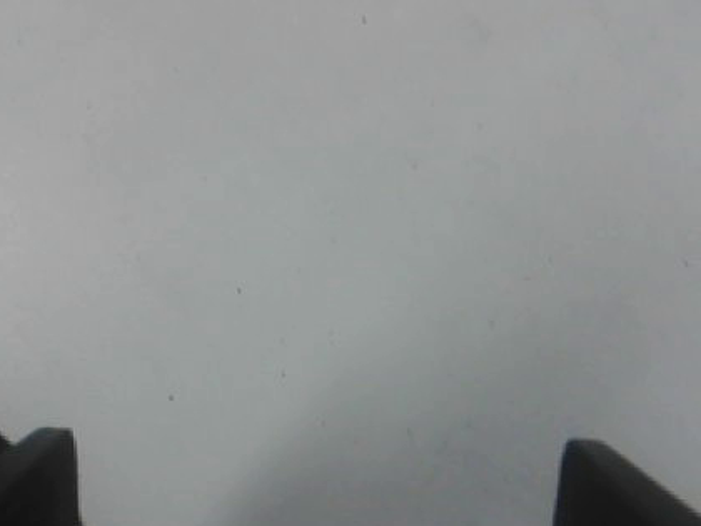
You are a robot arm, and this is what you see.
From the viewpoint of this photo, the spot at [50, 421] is two hundred seventy-seven millimetres away.
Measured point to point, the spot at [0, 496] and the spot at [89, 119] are two hundred sixteen millimetres apart.
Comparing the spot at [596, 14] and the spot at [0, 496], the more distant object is the spot at [596, 14].
